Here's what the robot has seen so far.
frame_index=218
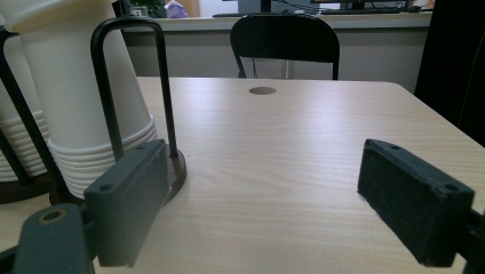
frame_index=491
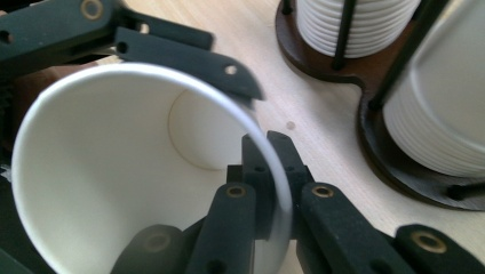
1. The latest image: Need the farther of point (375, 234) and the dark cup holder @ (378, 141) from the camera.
The dark cup holder @ (378, 141) lies farther out.
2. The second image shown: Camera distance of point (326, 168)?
Roughly 16.5 cm.
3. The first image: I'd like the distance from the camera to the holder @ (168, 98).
Around 21.3 cm.
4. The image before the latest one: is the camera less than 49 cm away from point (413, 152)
yes
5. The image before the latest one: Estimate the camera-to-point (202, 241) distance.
About 16.3 cm from the camera.
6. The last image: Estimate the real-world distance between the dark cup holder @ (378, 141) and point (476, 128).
Around 5.7 cm.
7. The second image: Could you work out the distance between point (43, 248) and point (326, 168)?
14.8 cm
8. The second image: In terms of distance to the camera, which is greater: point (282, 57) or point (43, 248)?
Farther: point (282, 57)
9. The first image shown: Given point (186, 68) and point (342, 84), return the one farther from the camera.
Looks like point (186, 68).
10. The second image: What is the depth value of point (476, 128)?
It's roughly 9.7 cm from the lens.
